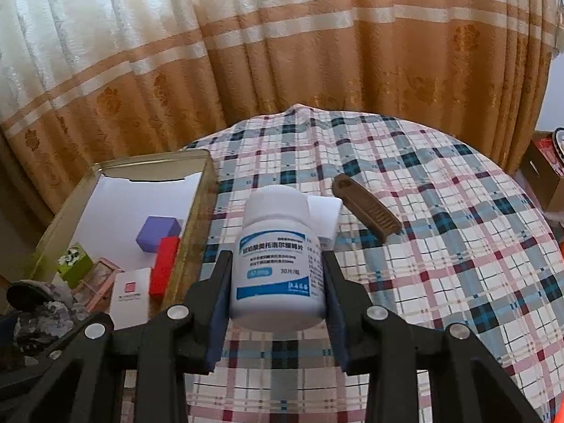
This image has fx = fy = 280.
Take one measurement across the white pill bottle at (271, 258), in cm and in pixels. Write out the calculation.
Actual size ≈ 3.3 cm
Edge pixels: (233, 253), (322, 266)
Size in pixels = √((322 − 233)² + (266 − 253)²) = 90 px
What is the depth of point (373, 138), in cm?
37.0
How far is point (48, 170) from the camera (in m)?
0.771
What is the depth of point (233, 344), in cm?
20.1
